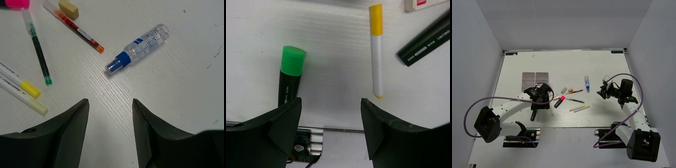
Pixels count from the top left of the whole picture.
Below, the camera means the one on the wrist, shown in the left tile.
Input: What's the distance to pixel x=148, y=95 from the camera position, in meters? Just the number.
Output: 0.27
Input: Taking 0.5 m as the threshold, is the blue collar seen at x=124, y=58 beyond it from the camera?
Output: no
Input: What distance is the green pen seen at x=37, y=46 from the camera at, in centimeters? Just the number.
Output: 26
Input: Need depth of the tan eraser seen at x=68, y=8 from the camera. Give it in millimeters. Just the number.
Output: 273
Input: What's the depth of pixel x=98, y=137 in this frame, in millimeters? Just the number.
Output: 244
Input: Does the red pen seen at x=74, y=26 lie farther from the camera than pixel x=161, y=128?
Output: yes
